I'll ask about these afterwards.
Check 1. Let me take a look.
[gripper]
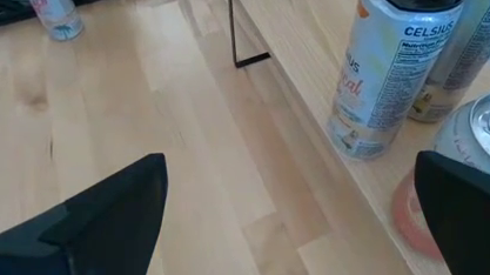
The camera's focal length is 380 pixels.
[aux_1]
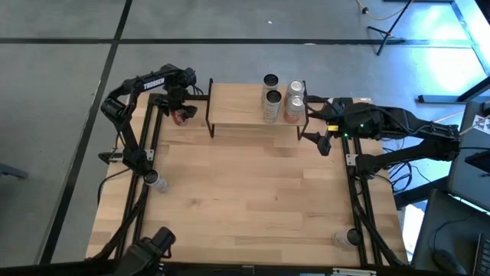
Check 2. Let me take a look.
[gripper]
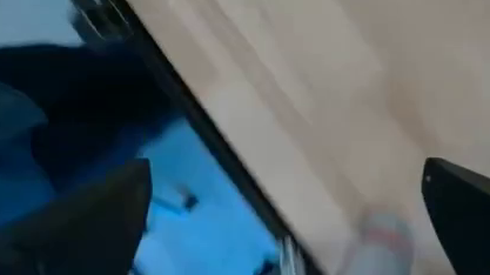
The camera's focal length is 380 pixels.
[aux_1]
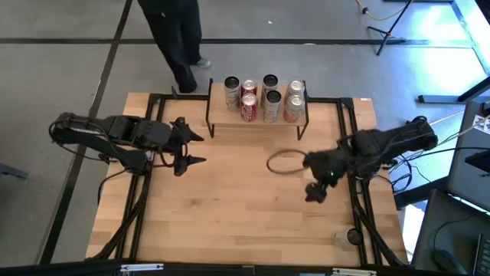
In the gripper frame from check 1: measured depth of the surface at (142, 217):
9.0 cm
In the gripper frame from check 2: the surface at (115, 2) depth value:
41.4 cm
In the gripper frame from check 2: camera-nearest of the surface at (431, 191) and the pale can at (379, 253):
the surface at (431, 191)
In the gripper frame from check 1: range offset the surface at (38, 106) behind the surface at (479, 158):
36.4 cm
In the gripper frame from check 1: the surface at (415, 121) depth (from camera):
33.8 cm
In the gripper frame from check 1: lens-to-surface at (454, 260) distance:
9.0 cm
